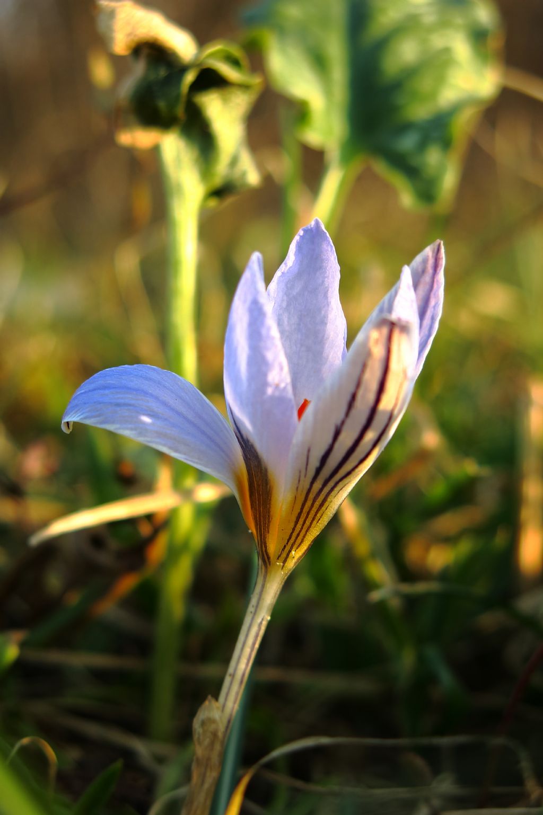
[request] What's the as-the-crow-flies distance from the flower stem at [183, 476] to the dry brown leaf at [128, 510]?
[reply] 1.2 centimeters
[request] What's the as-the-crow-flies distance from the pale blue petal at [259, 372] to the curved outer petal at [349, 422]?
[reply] 1.0 centimeters
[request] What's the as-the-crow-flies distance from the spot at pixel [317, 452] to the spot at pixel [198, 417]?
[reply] 1.3 centimeters
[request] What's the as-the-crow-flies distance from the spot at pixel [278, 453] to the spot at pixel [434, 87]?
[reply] 10.2 centimeters
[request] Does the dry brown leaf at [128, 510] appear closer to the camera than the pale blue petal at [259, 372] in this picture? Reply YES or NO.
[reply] NO
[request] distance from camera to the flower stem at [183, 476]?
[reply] 16.6 centimeters
